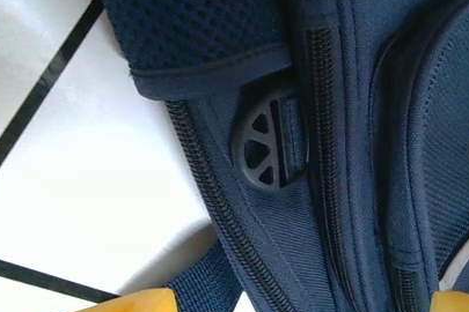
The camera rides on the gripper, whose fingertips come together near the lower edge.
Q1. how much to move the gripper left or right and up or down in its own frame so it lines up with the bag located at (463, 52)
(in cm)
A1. To line the gripper up with the bag located at (463, 52) in its own frame, it should move 5.8 cm to the right and 2.9 cm up.

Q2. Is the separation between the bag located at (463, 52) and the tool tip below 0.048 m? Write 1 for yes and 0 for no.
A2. 0

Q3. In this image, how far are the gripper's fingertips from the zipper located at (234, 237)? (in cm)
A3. I'd put it at 4.1 cm.

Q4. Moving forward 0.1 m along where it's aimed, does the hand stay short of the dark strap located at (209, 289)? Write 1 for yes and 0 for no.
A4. 0

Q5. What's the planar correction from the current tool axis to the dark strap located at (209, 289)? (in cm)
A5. It's 3.3 cm to the left and 4.4 cm down.

